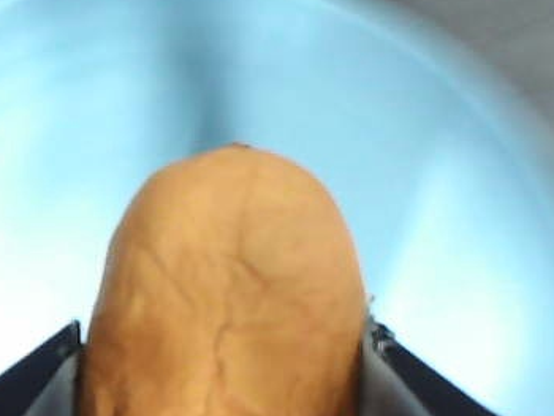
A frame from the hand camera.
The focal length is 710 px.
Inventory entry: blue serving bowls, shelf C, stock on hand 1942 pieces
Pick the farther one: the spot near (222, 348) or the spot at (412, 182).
the spot at (412, 182)

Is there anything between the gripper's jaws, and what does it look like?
Yes, there is a rounded orange-brown object with dark creases between the jaws.

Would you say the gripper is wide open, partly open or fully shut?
Partly open

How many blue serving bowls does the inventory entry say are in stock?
The entry lists 1942 pieces in stock.

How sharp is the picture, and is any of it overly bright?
The picture is rather blurry, with washed-out bright patches on the pale blue surface.

